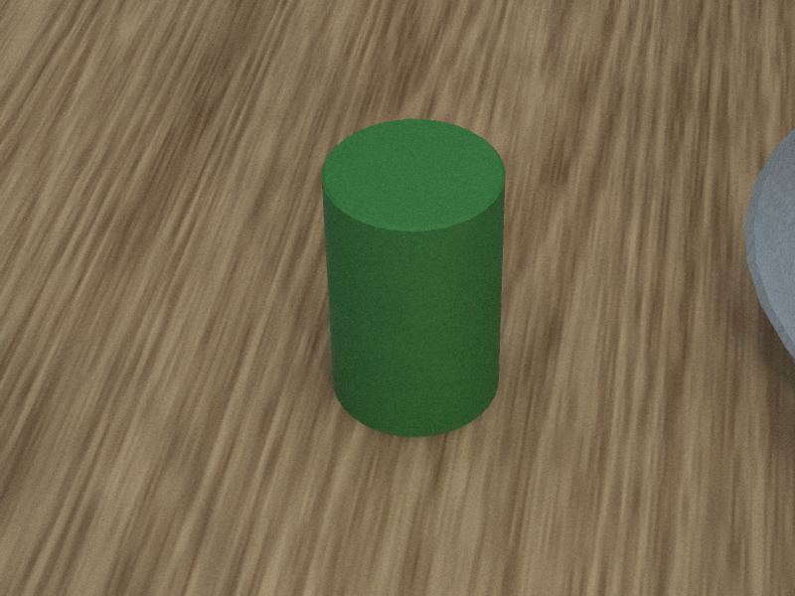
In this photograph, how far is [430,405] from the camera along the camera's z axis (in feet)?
1.821

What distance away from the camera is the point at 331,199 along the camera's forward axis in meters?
0.519

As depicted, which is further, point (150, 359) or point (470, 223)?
point (150, 359)

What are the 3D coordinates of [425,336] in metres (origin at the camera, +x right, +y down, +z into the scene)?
(0.009, 0.012, 0.535)

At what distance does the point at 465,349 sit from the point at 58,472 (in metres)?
0.136

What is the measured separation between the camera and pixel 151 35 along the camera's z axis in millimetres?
747

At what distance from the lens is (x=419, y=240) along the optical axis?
1.672 feet

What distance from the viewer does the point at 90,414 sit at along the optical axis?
57.5cm

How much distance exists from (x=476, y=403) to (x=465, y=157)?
84 millimetres

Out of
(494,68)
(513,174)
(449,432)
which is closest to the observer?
(449,432)

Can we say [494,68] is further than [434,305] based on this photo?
Yes

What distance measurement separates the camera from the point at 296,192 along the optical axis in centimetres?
66.3

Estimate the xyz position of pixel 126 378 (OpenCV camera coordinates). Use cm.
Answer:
(-9.1, 2.7, 58.8)

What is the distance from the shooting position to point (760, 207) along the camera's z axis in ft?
1.910

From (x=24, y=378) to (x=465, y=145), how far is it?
0.566ft

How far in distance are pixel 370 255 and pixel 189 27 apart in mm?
268

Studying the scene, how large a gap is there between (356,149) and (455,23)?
22.9 cm

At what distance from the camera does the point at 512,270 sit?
0.627 meters

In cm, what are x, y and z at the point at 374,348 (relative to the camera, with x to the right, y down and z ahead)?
(-0.7, 1.6, 54.2)

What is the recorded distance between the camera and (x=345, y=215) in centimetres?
51.4

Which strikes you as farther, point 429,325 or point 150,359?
point 150,359

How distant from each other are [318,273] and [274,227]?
31 millimetres

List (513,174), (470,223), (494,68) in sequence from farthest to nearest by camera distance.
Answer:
(494,68)
(513,174)
(470,223)
